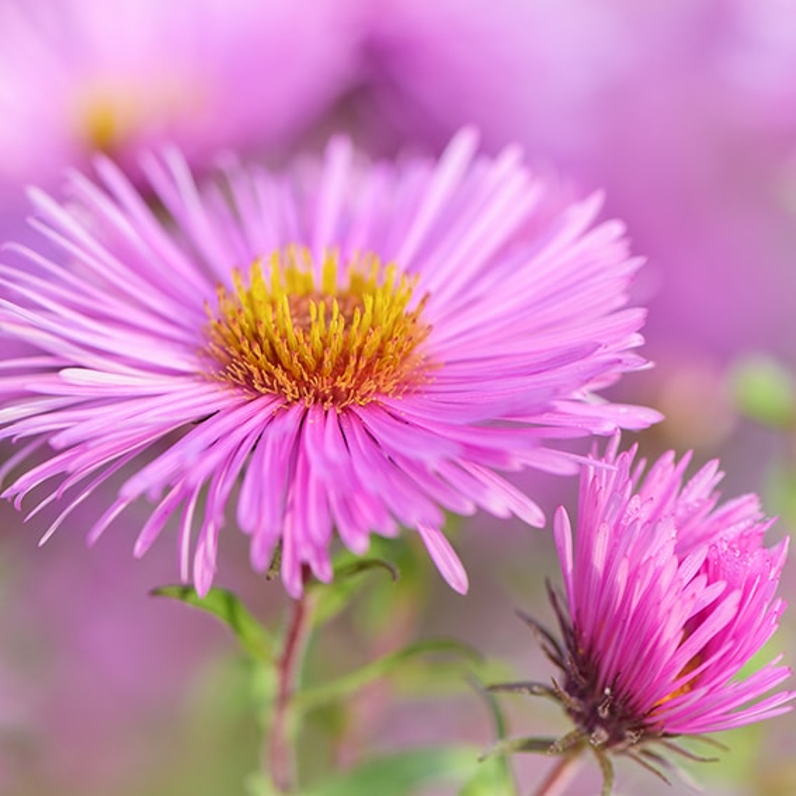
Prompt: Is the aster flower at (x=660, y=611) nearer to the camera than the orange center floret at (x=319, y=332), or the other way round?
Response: the aster flower

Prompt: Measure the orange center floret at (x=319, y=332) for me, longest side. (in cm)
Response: ~1.4 cm

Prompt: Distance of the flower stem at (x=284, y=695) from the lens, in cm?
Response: ~11.0 cm

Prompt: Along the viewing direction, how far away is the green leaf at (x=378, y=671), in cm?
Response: ~11.1 cm

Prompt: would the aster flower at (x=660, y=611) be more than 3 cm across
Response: no

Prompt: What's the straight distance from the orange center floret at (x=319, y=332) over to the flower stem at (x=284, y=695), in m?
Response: ~0.023 m

